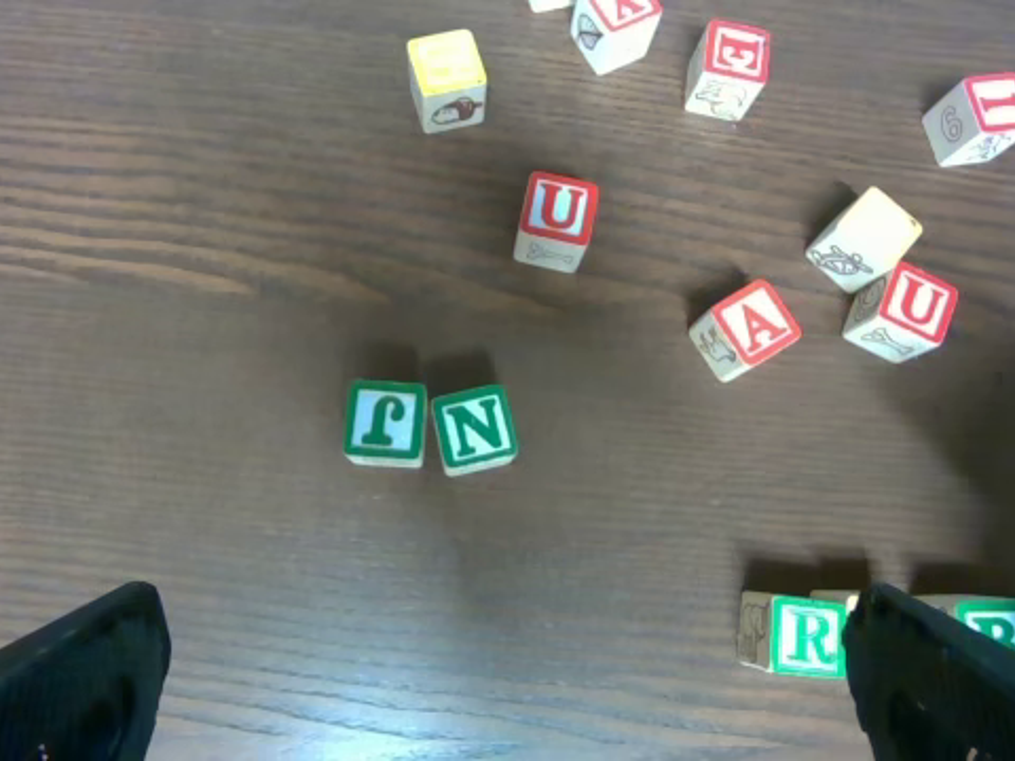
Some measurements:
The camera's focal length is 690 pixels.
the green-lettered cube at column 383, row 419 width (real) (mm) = 29
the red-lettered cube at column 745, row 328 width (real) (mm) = 38
